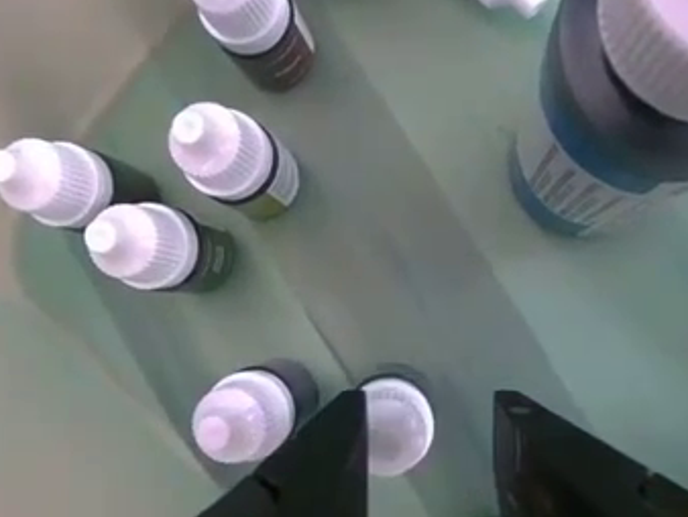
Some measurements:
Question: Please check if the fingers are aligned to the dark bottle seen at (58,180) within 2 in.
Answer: No.

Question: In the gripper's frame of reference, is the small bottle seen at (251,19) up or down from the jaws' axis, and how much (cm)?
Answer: 6.2 cm up.

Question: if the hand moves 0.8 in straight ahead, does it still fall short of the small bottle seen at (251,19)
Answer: Yes.

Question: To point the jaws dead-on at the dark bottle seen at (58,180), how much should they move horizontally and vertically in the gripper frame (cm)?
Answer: 7.1 cm left and 3.4 cm up.

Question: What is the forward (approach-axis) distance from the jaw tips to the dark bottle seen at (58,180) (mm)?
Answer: Around 30 mm.

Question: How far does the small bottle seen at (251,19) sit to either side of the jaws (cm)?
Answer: 3.5 cm left.

